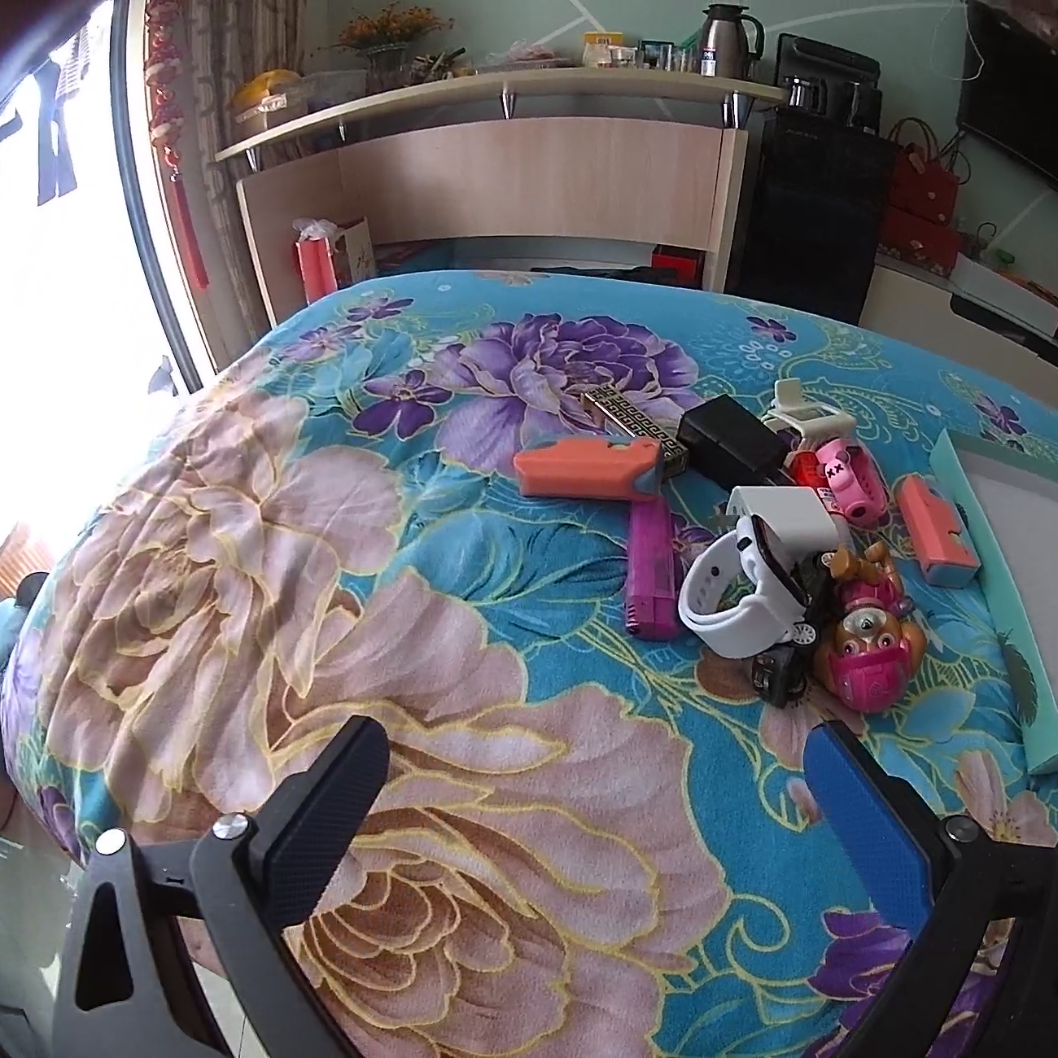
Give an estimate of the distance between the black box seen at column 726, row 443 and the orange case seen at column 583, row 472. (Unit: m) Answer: 0.078
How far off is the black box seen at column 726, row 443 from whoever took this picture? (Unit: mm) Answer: 246
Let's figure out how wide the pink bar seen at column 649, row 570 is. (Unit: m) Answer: 0.024
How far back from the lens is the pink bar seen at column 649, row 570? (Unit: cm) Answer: 20.8
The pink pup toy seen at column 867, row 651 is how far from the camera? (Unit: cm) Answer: 15.9
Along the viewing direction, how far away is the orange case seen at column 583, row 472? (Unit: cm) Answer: 22.9
